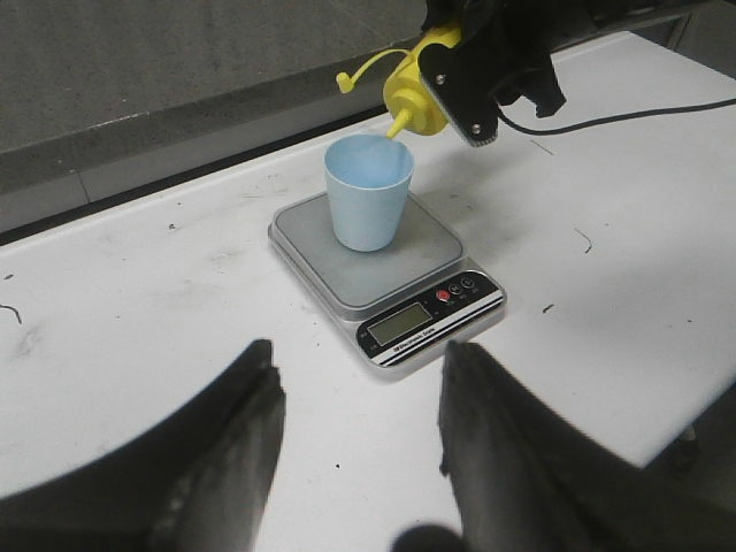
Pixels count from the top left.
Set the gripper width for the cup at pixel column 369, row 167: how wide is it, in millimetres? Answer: 64
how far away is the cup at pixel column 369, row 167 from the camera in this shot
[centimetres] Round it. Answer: 50
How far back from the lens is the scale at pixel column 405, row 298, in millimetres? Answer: 483
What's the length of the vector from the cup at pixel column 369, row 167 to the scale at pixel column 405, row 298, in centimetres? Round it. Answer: 12
